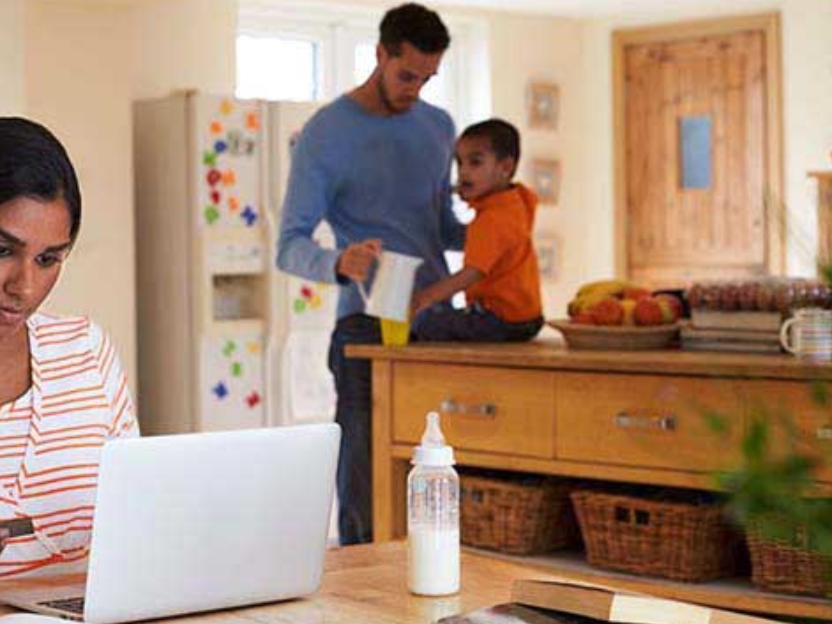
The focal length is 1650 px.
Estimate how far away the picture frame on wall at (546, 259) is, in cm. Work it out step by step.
Opposite edges: (545, 232), (552, 280)
Actual span ≈ 25.5 cm
Span in pixels = √((552 - 545)² + (280 - 232)²) = 49 px
Depth = focal length · actual span / span in pixels = 1650 · 25.5 / 49 = 858.7 cm
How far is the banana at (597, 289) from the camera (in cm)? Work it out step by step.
Opposite edges: (576, 291), (628, 286)
Actual span ≈ 11.9 cm
Span in pixels = √((628 - 576)² + (291 - 286)²) = 52 px
Depth = focal length · actual span / span in pixels = 1650 · 11.9 / 52 = 377.6 cm
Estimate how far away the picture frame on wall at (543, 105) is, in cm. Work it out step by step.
Opposite edges: (544, 80), (544, 130)
Actual span ≈ 26.3 cm
Span in pixels = 130 - 80 = 50 px
Depth = focal length · actual span / span in pixels = 1650 · 26.3 / 50 = 867.9 cm
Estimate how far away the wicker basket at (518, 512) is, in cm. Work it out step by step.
Opposite edges: (459, 509), (575, 521)
Actual span ≈ 25.3 cm
Span in pixels = √((575 - 459)² + (521 - 509)²) = 117 px
Depth = focal length · actual span / span in pixels = 1650 · 25.3 / 117 = 356.8 cm
